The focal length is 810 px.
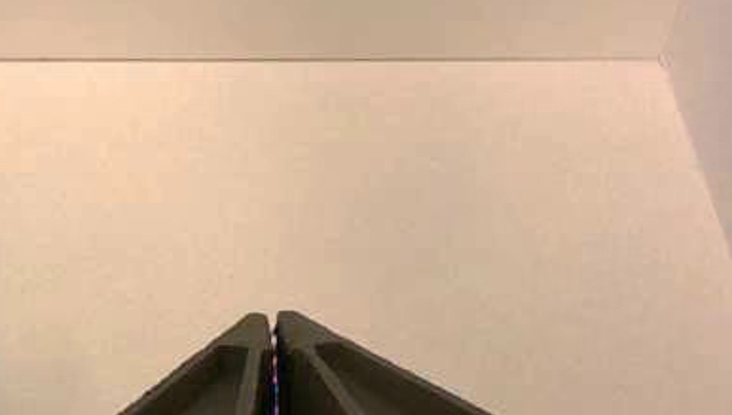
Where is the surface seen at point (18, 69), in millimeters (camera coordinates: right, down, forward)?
(-289, -116, 636)

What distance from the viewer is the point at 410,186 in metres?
0.569

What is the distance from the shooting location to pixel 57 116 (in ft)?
1.962

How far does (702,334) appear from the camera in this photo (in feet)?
1.689

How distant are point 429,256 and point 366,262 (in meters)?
0.040

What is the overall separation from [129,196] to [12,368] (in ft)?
0.485

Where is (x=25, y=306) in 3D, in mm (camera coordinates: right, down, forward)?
(-216, 63, 486)

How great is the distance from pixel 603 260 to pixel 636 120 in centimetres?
13.2

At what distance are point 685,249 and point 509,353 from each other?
5.70 inches

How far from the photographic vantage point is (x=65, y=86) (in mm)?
623

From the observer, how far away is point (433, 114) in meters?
0.616

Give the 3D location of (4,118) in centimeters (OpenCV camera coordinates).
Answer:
(-28.2, -7.0, 59.6)

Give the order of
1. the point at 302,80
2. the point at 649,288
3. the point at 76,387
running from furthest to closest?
the point at 302,80 > the point at 649,288 > the point at 76,387

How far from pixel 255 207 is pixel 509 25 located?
249mm

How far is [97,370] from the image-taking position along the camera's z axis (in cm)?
46.1

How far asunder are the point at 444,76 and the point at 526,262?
0.583ft

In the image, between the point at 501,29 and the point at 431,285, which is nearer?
the point at 431,285

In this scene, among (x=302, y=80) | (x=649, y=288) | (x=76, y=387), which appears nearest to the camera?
(x=76, y=387)

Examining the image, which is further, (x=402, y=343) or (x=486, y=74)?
(x=486, y=74)

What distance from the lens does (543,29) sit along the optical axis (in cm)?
64.7

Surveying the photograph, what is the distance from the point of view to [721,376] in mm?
499

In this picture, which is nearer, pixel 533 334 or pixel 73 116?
pixel 533 334

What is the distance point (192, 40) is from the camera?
0.643 meters
